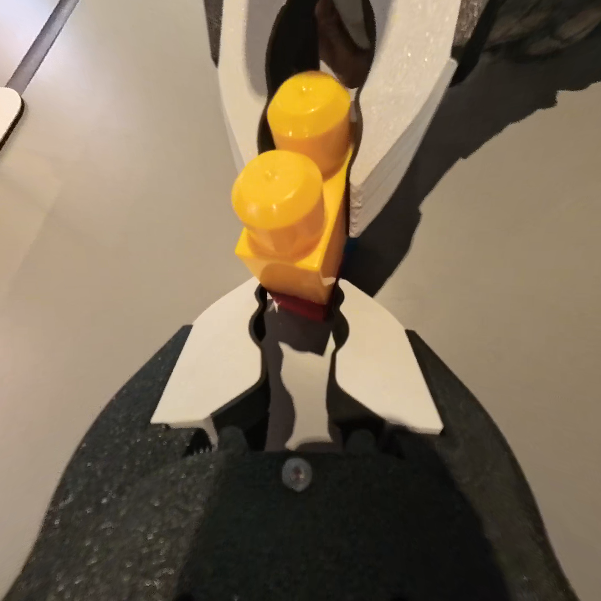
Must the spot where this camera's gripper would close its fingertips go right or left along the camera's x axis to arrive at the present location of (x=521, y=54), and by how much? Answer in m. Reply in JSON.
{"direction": "right", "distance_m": 0.175}

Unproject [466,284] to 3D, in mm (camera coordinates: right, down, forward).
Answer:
(101, -10, 154)

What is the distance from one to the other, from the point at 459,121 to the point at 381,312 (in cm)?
18.3

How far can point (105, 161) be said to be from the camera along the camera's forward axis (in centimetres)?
20.9

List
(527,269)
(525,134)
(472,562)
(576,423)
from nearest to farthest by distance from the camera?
(472,562)
(576,423)
(527,269)
(525,134)

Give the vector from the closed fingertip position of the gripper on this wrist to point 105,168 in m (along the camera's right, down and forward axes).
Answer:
(-0.159, -0.098, 0.063)

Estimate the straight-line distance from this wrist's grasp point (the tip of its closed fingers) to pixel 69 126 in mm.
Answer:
264

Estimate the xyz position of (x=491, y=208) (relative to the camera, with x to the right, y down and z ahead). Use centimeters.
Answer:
(12.6, -6.0, 16.6)

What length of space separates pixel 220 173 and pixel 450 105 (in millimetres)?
182

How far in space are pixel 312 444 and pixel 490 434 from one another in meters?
0.098

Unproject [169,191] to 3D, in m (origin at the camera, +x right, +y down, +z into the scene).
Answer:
(-0.101, -0.084, 0.194)

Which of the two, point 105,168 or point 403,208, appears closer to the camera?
point 403,208

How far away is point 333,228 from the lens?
8.0 cm

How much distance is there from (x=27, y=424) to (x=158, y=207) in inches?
6.38

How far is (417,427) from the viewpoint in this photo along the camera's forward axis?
6.2 centimetres

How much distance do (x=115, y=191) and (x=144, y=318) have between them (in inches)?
4.41

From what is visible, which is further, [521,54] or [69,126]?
[69,126]

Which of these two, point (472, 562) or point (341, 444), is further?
point (341, 444)

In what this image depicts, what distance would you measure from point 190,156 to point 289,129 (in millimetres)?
166

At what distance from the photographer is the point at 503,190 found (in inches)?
6.63

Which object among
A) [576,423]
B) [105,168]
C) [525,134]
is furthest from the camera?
[105,168]

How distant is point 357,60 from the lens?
0.125m

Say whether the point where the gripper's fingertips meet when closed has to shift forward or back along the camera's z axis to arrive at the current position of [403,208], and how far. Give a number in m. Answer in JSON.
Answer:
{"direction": "forward", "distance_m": 0.028}

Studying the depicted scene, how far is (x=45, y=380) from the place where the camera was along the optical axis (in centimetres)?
16.1

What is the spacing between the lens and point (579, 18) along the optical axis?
0.562 ft

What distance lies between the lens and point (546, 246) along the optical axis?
0.155 meters

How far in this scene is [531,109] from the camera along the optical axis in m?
0.184
